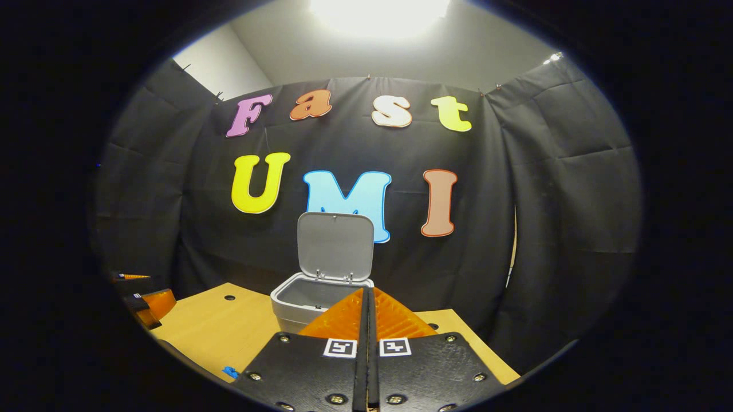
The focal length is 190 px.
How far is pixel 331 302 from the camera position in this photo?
1.430ft

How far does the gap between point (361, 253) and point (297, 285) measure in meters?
0.19

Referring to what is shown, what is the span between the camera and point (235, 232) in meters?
0.69

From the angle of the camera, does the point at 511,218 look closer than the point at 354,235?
No

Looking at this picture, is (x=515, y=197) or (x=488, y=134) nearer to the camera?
(x=515, y=197)

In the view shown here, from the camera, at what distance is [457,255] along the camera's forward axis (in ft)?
2.30

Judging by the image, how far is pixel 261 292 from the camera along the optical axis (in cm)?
70.9

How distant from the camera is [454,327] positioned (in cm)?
50.8

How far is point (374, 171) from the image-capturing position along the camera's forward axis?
681 mm

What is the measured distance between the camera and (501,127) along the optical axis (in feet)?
1.98

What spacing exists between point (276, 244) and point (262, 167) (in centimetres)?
38.8

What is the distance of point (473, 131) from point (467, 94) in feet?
1.12

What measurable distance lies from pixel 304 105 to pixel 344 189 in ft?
1.85

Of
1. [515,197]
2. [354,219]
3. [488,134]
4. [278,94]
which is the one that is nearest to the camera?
[354,219]

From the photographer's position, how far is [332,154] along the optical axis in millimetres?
696

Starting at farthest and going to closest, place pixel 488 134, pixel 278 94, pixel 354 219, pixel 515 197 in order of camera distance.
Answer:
pixel 278 94
pixel 488 134
pixel 515 197
pixel 354 219

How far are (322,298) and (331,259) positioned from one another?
0.14 meters

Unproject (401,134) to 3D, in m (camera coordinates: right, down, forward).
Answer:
(0.136, -0.372, 0.701)

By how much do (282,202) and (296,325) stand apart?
56.3 centimetres

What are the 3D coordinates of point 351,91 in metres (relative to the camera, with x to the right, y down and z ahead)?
(-0.086, -0.693, 0.740)

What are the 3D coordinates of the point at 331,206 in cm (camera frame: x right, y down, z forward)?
(-14.0, -2.1, 66.9)

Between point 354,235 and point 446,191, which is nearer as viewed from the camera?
point 354,235

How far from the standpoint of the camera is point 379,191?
26.47 inches
